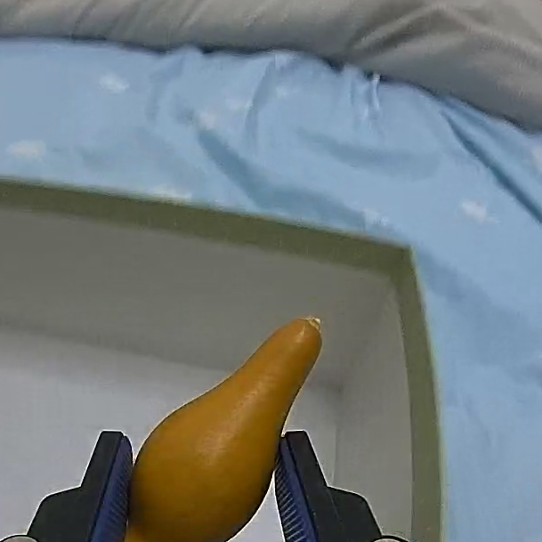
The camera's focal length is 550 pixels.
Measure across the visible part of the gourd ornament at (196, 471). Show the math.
Actual size: about 2.7 cm
Edges: (146, 438), (256, 512)
Apparent size = sqrt((256 - 146)^2 + (512 - 438)^2) = 133 px
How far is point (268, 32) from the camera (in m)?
0.511
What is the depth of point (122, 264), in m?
0.230
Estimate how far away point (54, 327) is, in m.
0.276
